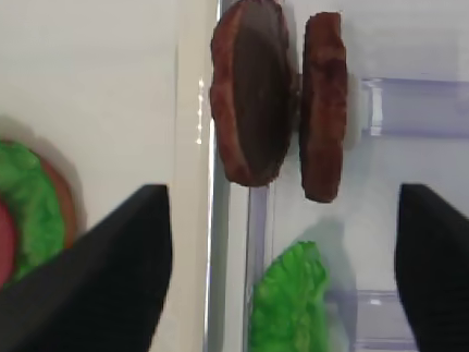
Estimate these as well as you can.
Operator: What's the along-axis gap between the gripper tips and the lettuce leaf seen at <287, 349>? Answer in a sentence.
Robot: Along the tool axis, the lettuce leaf seen at <287, 349> sits beyond the tool tip by 12.8 cm.
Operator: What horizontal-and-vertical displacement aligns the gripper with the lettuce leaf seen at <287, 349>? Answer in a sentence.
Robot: For a straight-on approach to the lettuce leaf seen at <287, 349>, shift the end effector 0.3 cm to the right and 17.0 cm down.
